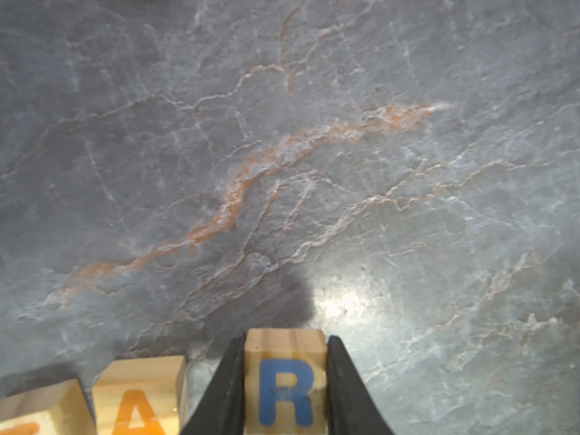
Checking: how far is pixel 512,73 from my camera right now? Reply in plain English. The range from the camera to pixel 512,73 is 110 mm.
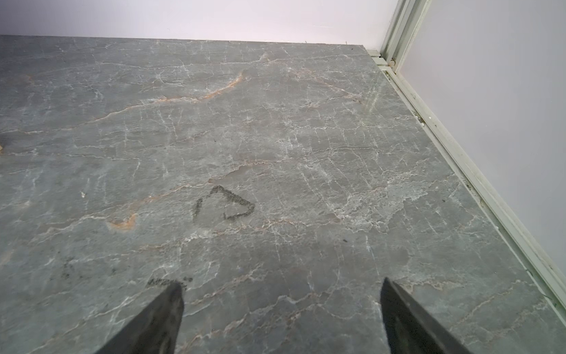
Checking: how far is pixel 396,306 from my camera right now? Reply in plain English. The range from the camera to pixel 396,306 is 84 mm.
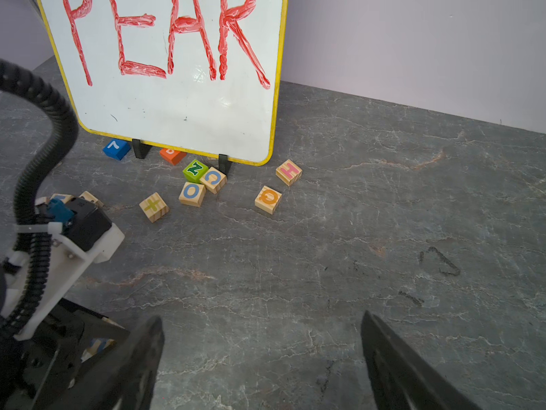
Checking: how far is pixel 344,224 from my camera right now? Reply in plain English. The range from the camera to pixel 344,224 is 337 mm.
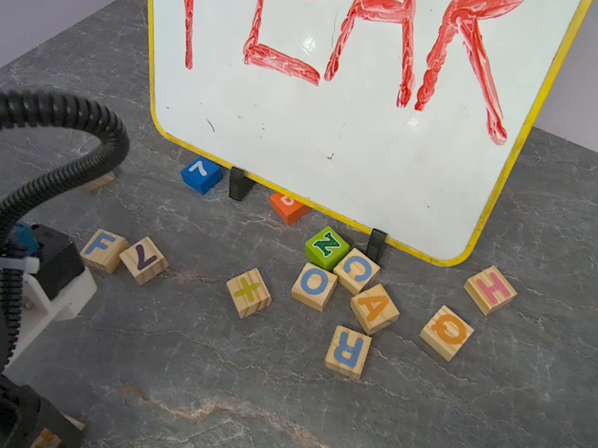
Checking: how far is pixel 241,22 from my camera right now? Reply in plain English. The range from the camera to pixel 241,22 is 352 mm.
